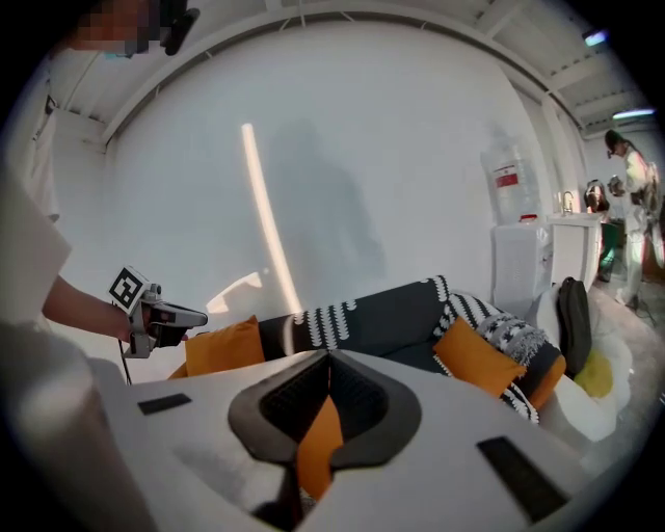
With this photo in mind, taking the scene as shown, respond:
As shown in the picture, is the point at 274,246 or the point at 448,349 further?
the point at 274,246

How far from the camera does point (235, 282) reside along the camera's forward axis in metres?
0.74

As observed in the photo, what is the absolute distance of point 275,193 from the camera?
0.66m

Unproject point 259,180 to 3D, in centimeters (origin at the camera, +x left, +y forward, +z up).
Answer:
(34.7, 64.1, 43.3)

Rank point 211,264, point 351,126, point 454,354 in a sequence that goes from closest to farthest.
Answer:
point 454,354 < point 351,126 < point 211,264

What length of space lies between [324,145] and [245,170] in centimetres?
39.6

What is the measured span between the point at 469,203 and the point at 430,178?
28.6 centimetres

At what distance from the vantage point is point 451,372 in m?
0.45

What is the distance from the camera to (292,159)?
24.64 inches

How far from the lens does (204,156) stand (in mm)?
594

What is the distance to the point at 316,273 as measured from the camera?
735mm

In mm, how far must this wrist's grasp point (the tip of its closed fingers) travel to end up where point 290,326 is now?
681

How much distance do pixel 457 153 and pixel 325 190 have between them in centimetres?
80.1

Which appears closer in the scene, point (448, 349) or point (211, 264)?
point (448, 349)

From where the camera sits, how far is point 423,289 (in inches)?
28.06

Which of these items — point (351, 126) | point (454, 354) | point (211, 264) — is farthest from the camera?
point (211, 264)

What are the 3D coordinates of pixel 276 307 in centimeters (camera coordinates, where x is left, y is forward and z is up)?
(28.3, 76.2, -17.8)

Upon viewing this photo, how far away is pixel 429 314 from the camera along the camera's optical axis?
2.266 feet

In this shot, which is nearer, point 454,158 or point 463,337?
point 463,337

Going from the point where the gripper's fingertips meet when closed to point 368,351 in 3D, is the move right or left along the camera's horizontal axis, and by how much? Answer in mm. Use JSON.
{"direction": "right", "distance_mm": 176}

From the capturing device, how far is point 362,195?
2.192ft

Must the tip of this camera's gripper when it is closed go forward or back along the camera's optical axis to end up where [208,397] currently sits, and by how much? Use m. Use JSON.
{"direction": "back", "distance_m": 0.062}

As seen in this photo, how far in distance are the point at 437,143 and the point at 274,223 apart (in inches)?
37.78

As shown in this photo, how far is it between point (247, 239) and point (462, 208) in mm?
1140

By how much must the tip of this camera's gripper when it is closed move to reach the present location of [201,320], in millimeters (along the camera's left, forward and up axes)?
(233, 124, -36)

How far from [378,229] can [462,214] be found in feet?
1.69

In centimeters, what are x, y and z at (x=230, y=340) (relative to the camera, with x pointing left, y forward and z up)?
(47.6, 62.1, -31.8)
